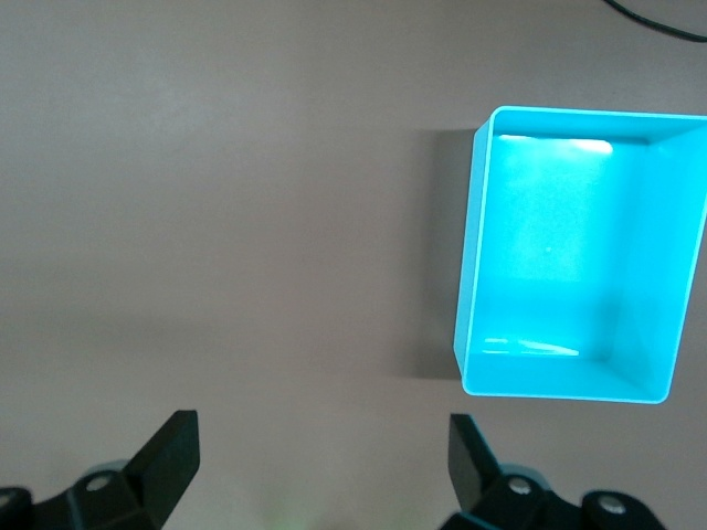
Range to point (x=30, y=22)? Round it. -> The depth is 52 cm.
Range to point (x=16, y=194)? Round it. -> 56 cm from the camera.
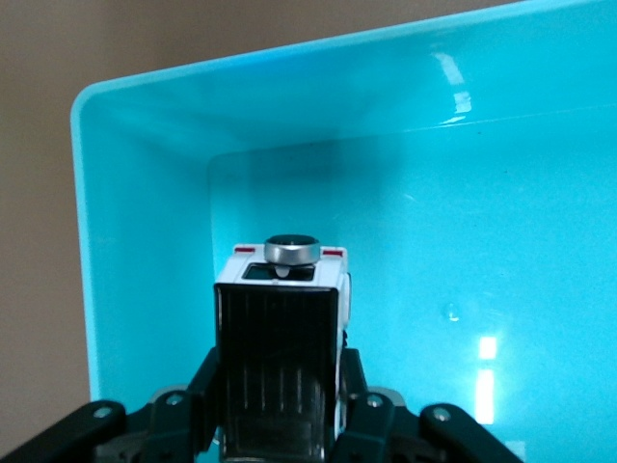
Range to point (x=264, y=17)? Round it. -> The depth is 24 cm.
Range to point (x=467, y=14)? Round it. -> 13 cm from the camera.
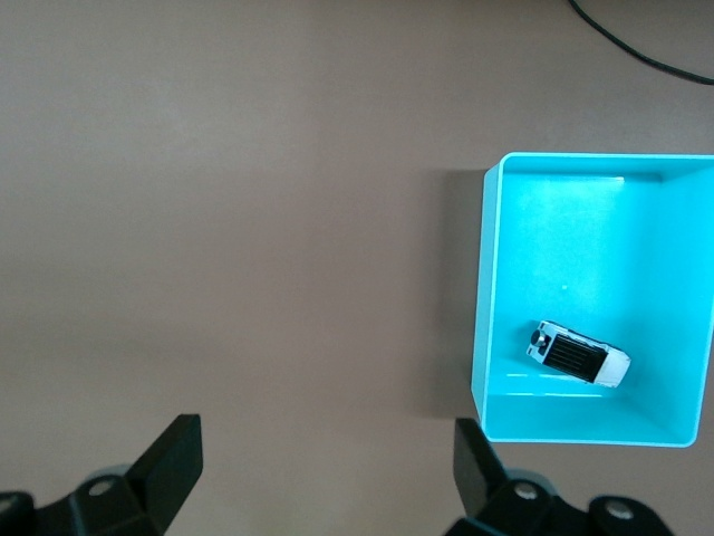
Range to point (x=576, y=141)? Round it. -> The depth is 53 cm.
Range to point (x=452, y=111)? Round it. -> 53 cm from the camera.
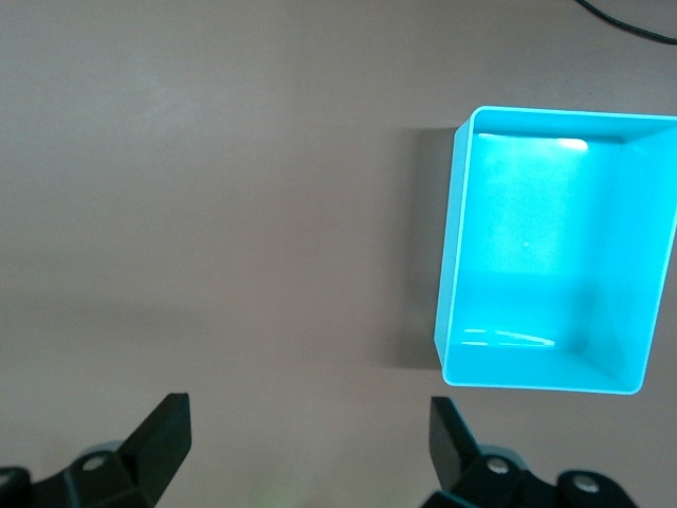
Range to point (x=451, y=203)? Round it. -> The depth is 52 cm.
Range to point (x=560, y=54)? Round it. -> 51 cm from the camera.
